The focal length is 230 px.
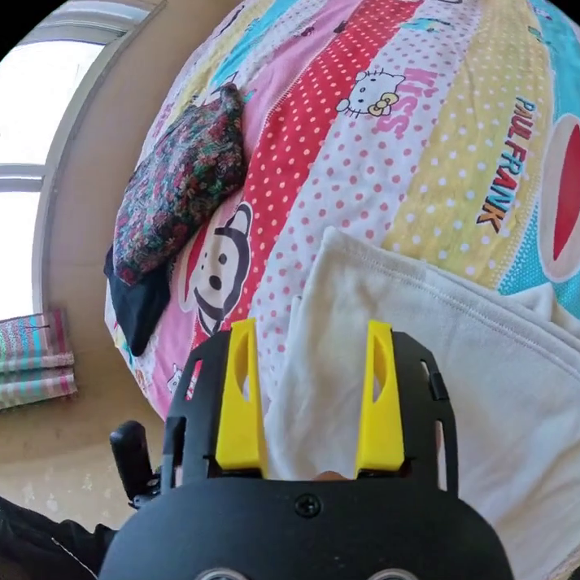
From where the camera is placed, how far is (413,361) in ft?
0.27

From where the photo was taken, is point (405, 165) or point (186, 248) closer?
point (405, 165)

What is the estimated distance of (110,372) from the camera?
0.93 metres

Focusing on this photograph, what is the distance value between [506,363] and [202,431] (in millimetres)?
183

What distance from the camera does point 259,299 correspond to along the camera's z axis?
23.8cm

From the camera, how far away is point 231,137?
0.26m

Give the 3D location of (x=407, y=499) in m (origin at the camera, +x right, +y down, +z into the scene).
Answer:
(0.028, 0.049, 0.034)

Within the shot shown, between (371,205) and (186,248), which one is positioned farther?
(186,248)

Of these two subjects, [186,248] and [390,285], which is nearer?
[390,285]

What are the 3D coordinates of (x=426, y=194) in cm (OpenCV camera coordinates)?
(10.4, -7.9, 15.4)

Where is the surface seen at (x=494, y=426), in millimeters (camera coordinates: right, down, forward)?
(153, 95, 104)

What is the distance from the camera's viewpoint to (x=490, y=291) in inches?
4.69

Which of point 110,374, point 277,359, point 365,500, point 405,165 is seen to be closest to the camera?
point 365,500

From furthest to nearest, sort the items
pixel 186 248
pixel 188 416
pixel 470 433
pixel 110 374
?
pixel 110 374, pixel 186 248, pixel 470 433, pixel 188 416

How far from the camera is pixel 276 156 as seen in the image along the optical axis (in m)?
0.23

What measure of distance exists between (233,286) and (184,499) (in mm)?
240

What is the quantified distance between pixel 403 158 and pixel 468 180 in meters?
0.06

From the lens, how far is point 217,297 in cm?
28.6

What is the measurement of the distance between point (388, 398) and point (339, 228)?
0.507 feet

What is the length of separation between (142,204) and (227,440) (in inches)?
16.13

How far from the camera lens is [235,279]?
265mm

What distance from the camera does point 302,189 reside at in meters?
0.21

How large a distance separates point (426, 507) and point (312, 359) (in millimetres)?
153
